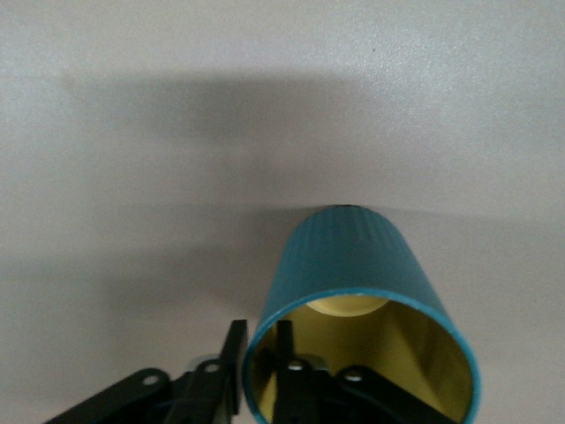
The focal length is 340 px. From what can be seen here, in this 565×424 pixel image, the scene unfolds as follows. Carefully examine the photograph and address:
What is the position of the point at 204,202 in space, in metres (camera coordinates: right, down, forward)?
(-0.047, -0.006, 0.199)

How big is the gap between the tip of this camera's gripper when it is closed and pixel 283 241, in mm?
59

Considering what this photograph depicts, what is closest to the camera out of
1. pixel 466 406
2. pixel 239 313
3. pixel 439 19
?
pixel 466 406

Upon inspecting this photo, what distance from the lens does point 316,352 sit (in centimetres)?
18.0

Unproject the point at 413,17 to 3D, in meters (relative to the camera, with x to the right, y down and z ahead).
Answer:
(0.060, -0.091, 0.157)

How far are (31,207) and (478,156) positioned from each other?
26.4 cm

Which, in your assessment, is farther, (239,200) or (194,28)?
(239,200)

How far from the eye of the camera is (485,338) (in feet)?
0.68

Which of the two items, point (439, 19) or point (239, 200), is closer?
point (439, 19)

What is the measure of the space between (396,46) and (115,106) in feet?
0.49

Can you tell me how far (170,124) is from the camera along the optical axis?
0.612 ft

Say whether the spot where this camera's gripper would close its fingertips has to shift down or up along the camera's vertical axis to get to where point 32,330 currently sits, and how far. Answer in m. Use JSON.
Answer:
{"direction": "down", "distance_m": 0.026}

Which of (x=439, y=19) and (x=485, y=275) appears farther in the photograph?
(x=485, y=275)

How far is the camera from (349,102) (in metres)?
0.17

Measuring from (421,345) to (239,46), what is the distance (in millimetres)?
168

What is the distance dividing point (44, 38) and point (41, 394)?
261mm

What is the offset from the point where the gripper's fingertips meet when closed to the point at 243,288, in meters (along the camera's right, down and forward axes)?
(-0.015, -0.012, 0.052)

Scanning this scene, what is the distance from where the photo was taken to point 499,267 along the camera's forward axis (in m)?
0.19

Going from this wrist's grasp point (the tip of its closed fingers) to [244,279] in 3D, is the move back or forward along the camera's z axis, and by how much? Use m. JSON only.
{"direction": "forward", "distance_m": 0.050}

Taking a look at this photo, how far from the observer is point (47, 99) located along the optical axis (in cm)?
19.0

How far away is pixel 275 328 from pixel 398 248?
0.214ft

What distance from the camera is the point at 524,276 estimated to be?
0.629 feet

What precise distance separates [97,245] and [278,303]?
0.502 feet

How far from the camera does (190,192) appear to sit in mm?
198

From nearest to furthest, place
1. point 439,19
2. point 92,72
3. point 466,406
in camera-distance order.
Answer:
point 466,406 → point 439,19 → point 92,72

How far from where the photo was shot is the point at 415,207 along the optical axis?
0.19 meters

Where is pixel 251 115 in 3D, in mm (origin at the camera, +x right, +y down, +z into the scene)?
(-18, -52, 180)
